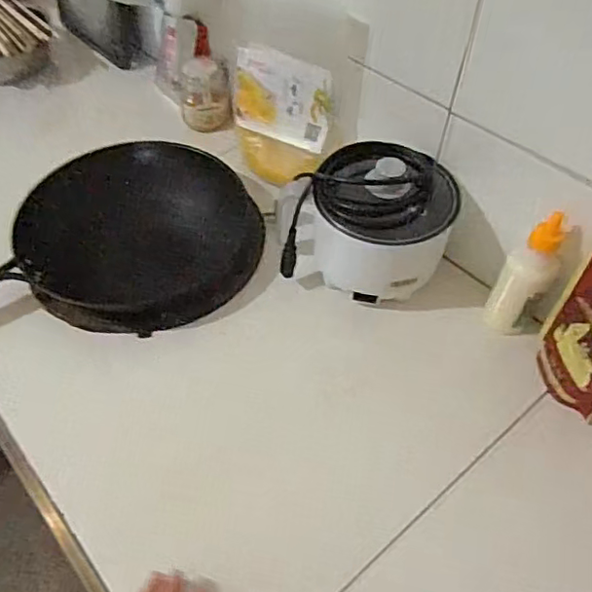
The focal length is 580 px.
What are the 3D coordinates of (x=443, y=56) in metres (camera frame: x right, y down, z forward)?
(0.157, -0.265, 0.668)

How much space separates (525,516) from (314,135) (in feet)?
1.94

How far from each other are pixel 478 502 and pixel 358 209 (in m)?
0.43

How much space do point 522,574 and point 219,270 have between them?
0.56 m

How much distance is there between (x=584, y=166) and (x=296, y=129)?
1.282ft

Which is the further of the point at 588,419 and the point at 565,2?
the point at 588,419

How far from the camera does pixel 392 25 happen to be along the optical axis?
0.70 metres

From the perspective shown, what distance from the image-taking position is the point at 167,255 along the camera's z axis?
79.7 centimetres

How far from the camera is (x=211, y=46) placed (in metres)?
0.96

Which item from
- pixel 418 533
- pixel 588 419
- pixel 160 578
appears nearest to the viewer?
pixel 160 578

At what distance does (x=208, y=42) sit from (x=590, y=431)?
80.7 cm

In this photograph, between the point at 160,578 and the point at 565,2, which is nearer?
the point at 160,578

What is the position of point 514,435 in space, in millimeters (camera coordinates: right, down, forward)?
(278, 183, 790)

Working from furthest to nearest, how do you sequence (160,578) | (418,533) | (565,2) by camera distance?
(418,533)
(565,2)
(160,578)

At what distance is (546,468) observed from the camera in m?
0.78

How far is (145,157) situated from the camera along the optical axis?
0.84 m

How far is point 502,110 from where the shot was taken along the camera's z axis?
67.5 cm

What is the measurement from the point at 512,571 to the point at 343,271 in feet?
1.48

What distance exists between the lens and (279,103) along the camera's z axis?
860 millimetres

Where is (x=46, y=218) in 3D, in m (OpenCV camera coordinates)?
(-0.360, -0.111, 0.788)

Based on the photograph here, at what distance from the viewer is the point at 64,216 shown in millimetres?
796

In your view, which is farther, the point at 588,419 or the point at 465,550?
the point at 465,550

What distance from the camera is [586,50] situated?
1.984 ft
